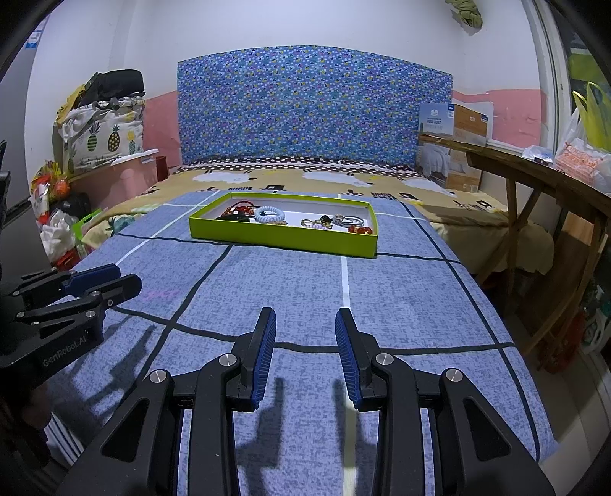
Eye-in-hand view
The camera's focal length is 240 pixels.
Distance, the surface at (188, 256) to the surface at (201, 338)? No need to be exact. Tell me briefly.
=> It comes to 150 mm.
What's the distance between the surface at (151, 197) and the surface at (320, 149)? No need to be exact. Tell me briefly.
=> ~1091 mm
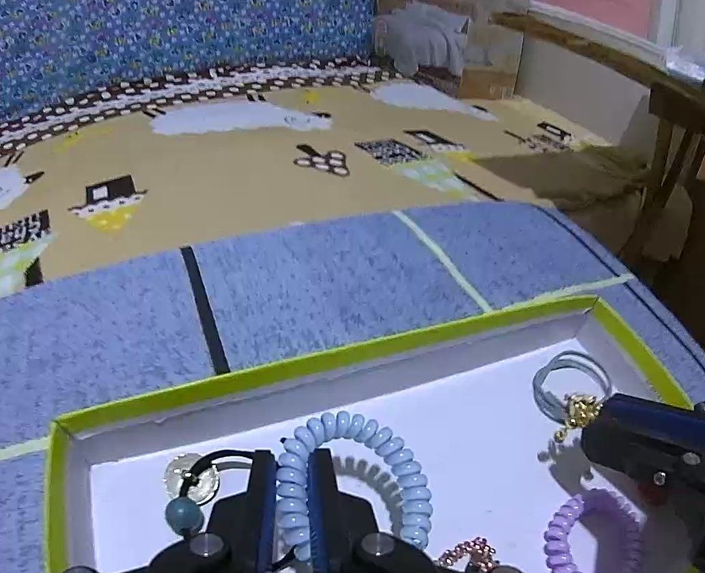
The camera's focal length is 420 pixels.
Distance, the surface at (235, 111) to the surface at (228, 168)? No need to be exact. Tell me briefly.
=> It comes to 329 mm.
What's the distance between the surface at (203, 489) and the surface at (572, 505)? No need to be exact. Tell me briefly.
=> ~151 mm
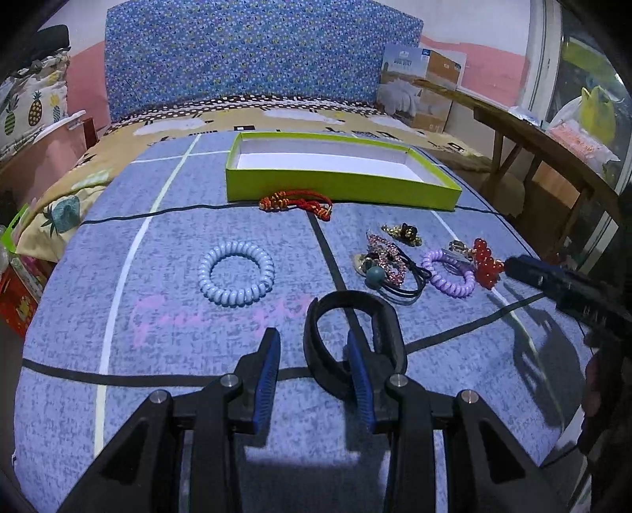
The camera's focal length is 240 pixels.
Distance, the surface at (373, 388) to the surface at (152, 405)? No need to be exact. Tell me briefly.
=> It comes to 75 mm.
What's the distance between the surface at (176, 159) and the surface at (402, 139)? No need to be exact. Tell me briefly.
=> ~854 mm
